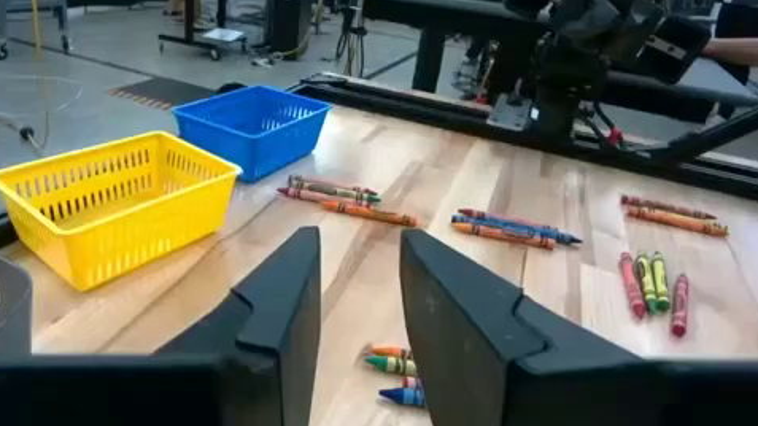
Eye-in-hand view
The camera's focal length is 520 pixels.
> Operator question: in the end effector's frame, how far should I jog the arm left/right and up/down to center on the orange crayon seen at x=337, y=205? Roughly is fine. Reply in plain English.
The in-plane displacement from the gripper axis to the orange crayon seen at x=337, y=205 amounts to 1 cm right and 15 cm down.
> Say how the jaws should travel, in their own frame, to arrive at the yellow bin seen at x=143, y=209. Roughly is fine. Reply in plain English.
Measured from the fingertips in the end effector's frame, the yellow bin seen at x=143, y=209 lies 13 cm left, 9 cm down and 22 cm forward.
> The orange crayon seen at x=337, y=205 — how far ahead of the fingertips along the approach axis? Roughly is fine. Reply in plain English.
Only counting the approach direction, the orange crayon seen at x=337, y=205 is forward of the fingertip plane by 35 cm.
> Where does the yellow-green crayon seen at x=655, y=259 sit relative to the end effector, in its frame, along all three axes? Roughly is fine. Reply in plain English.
The gripper-frame move from the fingertips to the yellow-green crayon seen at x=655, y=259 is 29 cm right, 18 cm down and 30 cm forward.
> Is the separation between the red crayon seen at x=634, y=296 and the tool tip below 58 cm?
Yes.
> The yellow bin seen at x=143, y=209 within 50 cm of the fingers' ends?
Yes.
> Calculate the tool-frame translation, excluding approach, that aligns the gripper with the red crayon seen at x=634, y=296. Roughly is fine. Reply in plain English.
To line the gripper up with the red crayon seen at x=634, y=296 in its own frame, it should move 24 cm right and 18 cm down.
